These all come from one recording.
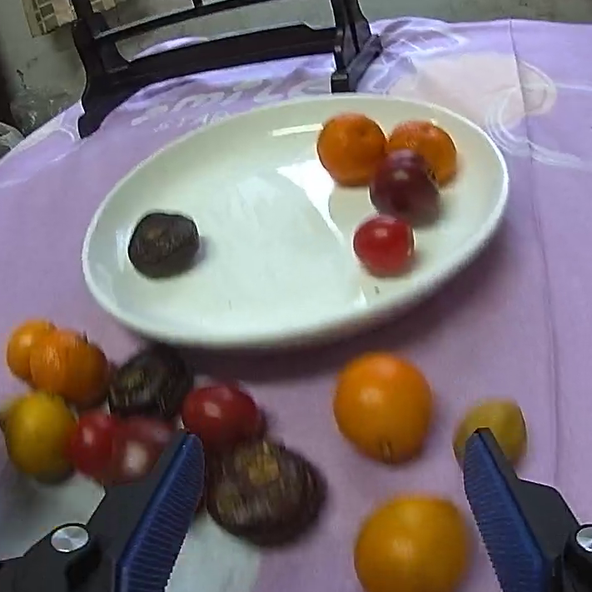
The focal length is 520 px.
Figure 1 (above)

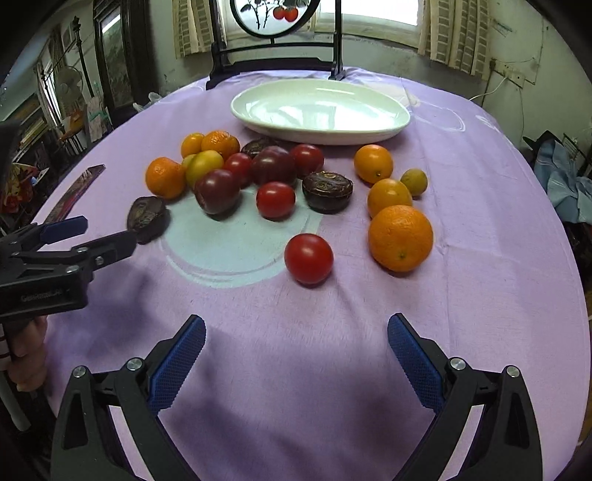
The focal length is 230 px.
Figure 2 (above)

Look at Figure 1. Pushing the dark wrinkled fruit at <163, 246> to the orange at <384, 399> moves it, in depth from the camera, closer
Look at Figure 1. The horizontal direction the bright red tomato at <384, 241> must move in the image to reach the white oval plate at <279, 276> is left.
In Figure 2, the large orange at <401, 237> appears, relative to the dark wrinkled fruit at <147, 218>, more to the right.
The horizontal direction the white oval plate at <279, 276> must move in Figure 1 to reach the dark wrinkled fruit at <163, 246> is left.
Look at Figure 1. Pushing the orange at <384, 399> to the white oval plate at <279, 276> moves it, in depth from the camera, farther
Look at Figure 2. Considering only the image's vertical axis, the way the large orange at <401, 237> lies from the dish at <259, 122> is down.
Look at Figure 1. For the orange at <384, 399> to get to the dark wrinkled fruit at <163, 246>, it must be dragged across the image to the left.
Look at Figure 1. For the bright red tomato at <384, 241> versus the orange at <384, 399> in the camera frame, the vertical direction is up.
